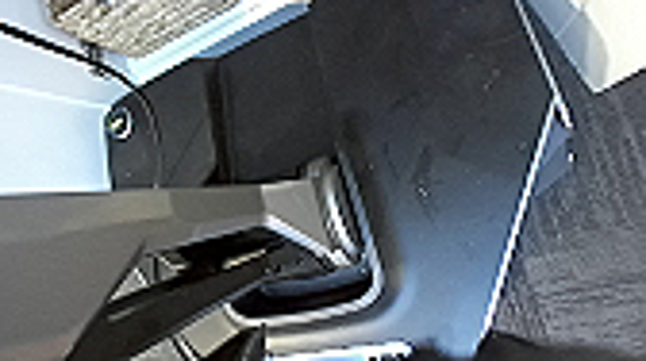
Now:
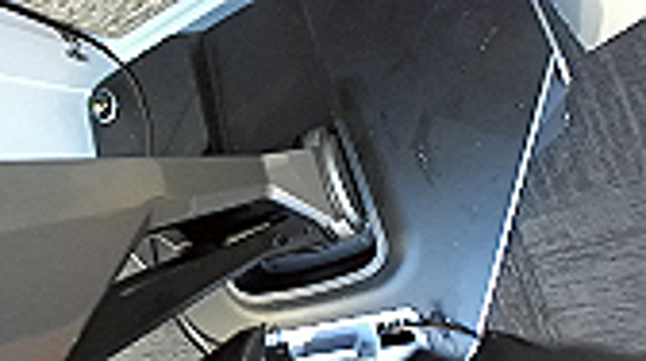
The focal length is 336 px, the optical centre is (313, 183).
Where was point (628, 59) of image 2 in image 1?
[636, 103]
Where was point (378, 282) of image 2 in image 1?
[374, 313]
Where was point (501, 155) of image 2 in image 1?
[501, 194]
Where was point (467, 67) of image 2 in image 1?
[469, 106]
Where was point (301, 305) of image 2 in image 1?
[296, 331]
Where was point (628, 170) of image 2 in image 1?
[636, 213]
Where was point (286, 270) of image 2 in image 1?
[284, 295]
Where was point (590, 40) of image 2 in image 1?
[597, 82]
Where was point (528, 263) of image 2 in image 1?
[532, 301]
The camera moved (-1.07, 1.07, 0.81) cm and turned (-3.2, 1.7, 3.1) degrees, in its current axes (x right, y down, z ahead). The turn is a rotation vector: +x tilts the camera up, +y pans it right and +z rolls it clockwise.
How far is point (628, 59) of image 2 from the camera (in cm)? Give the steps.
Same point in image 1: (636, 103)
Lens distortion: small
With the camera's turn undone = (636, 103) rotated by (3.2, -1.7, -3.1) degrees = (617, 68)
Disparity in x = 617 - 628 = -11 px
Pixels from centre = 617 - 313 = 304 px
Depth = (focal length × move right - pixels from centre × move ahead) / disparity = (336 × (-1.07) - 304 × 0.81) / (-11) = (-359.52 - 246.24) / (-11) = -605.76 / (-11) = 55.1 cm
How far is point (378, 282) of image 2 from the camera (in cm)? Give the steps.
Same point in image 1: (374, 313)
Lens distortion: small
With the camera's turn undone = (374, 313) rotated by (3.2, -1.7, -3.1) degrees = (369, 288)
Disparity in x = 369 - 378 = -9 px, too small to triangulate
Depth ≈ 39.2 cm
